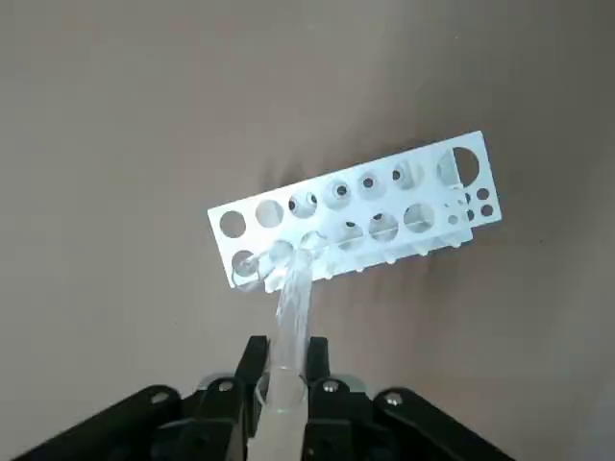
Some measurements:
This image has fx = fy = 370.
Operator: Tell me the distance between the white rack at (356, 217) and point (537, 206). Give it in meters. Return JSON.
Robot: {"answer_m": 0.200}
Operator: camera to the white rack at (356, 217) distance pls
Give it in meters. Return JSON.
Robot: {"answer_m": 0.291}
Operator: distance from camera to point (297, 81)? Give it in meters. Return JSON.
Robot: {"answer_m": 0.372}
